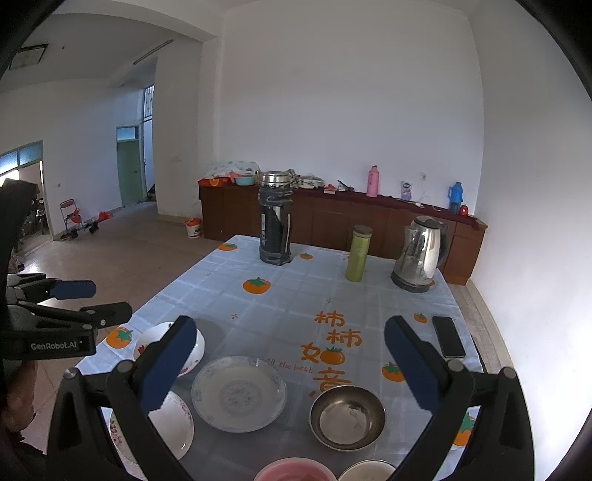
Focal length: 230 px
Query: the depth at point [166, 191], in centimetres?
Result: 366.6
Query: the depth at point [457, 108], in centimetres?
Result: 172.1
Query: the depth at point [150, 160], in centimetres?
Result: 502.9
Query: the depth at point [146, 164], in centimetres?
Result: 511.2
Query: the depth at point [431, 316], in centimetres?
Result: 57.9
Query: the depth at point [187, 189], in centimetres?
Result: 346.3
